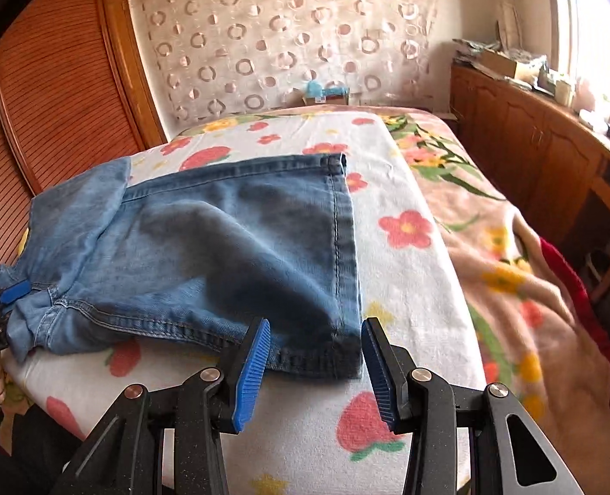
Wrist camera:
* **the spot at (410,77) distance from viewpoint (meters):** 1.60
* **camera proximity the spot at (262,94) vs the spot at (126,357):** spot at (126,357)
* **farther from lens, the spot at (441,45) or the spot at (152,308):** spot at (441,45)
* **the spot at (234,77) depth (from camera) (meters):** 1.77
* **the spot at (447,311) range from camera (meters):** 0.15
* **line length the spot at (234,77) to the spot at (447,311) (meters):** 2.24
